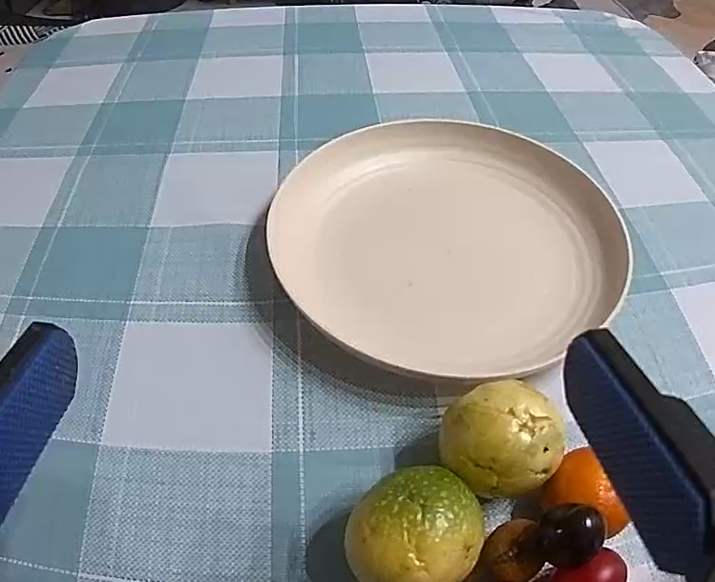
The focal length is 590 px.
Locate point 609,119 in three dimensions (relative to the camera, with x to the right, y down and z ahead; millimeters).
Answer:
(210, -131, 436)

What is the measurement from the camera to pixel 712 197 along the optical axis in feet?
1.222

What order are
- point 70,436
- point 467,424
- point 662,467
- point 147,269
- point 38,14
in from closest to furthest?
point 662,467 < point 467,424 < point 70,436 < point 147,269 < point 38,14

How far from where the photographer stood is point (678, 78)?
0.492 meters

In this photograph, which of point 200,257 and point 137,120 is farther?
point 137,120

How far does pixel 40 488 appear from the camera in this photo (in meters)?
0.226

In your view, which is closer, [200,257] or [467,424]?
[467,424]

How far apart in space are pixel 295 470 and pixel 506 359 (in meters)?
0.113

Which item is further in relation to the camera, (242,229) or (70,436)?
(242,229)

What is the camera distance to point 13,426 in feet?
0.270

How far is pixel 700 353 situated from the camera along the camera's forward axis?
284 millimetres

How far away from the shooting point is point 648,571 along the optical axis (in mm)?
209

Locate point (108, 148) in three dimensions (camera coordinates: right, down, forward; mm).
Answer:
(-183, -99, 393)

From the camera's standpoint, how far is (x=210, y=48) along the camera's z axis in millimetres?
503

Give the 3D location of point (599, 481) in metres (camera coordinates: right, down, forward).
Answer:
(0.093, 0.078, 0.208)

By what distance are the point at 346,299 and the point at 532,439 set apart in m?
0.132

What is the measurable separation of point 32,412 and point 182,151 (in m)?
0.334

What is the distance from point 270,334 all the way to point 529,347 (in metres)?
0.129

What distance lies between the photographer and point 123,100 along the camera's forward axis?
17.23 inches

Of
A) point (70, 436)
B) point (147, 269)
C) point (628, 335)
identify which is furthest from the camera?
point (147, 269)

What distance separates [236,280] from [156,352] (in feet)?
0.201

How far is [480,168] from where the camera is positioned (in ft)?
1.228

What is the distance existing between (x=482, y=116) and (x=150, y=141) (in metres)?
0.254
